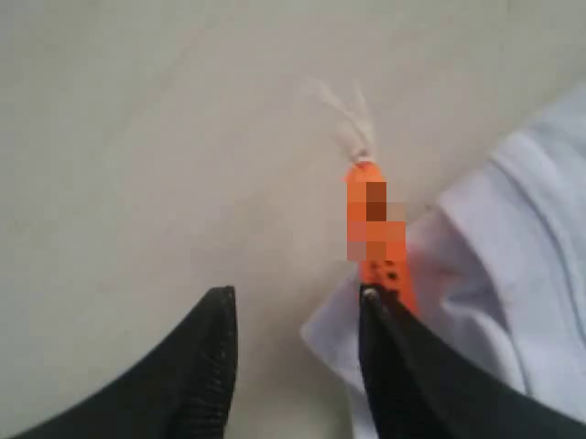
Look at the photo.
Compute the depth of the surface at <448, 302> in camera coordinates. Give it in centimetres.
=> Roughly 14.4 cm
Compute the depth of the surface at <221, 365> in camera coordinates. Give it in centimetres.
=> Roughly 10.0 cm
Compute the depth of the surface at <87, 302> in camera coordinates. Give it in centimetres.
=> Roughly 21.0 cm
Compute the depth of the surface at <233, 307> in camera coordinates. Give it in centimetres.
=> Roughly 11.4 cm
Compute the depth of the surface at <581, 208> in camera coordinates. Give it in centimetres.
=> Roughly 13.3 cm
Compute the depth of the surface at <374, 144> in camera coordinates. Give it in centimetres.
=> Roughly 16.0 cm
